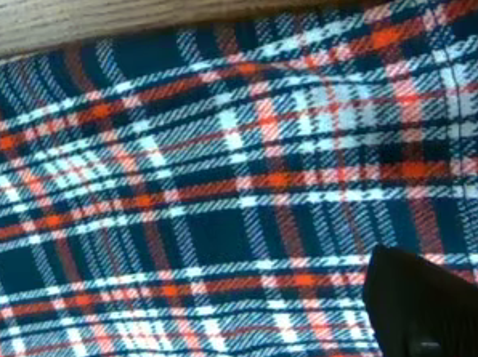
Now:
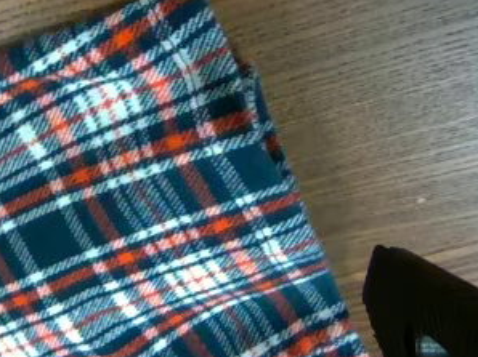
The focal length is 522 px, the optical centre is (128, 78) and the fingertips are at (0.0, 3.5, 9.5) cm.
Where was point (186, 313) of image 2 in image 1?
[351, 355]
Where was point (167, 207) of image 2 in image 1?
[375, 239]
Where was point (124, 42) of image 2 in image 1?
[384, 42]
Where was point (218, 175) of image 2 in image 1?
[460, 221]
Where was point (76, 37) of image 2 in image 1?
[323, 26]
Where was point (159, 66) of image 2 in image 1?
[419, 78]
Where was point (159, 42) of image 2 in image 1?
[431, 51]
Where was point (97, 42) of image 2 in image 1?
[349, 36]
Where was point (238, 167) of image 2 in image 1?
out of view
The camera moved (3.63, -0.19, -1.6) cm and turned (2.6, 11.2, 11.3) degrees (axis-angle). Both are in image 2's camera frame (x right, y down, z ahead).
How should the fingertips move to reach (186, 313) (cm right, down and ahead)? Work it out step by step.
In image 1: (351, 355)
Lens distortion: small
Corrected for the turn = (351, 355) rotated by (-2.6, -11.2, -11.3) degrees = (291, 328)
Shift in x = 291 - 186 = 105 px
Pixels from centre = 291 - 128 = 163 px
Depth = (focal length * move right - pixels from centre * move ahead) / shift = (522 * 3.63 - 163 * (-1.6)) / 105 = (1894.86 - (-260.8)) / 105 = 2155.66 / 105 = 20.5 cm
Right of the camera = (x - centre x) * depth / focal length = (186 - 128) * 20.5 / 522 = 2.3 cm
Down from the camera = (y - centre y) * depth / focal length = (313 - 78) * 20.5 / 522 = 9.2 cm
From the fingertips = (right, down, depth) - fingertips = (2.3, 9.2, 20.5) - (0.0, 3.5, 9.5) = (2.3, 5.7, 11.0) cm
Between the fingers? no
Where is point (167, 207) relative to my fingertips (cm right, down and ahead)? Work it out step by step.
In image 1: (375, 239)
Lens distortion: small
Corrected for the turn = (375, 239) rotated by (-2.6, -11.2, -11.3) degrees = (289, 213)
Shift in x = 289 - 167 = 122 px
Pixels from centre = 289 - 128 = 161 px
Depth = (focal length * move right - pixels from centre * move ahead) / shift = (522 * 3.63 - 161 * (-1.6)) / 122 = (1894.86 - (-257.6)) / 122 = 2152.46 / 122 = 17.6 cm
Right of the camera = (x - centre x) * depth / focal length = (167 - 128) * 17.6 / 522 = 1.3 cm
Down from the camera = (y - centre y) * depth / focal length = (207 - 78) * 17.6 / 522 = 4.3 cm
From the fingertips = (right, down, depth) - fingertips = (1.3, 4.3, 17.6) - (0.0, 3.5, 9.5) = (1.3, 0.8, 8.1) cm
Between the fingers? no
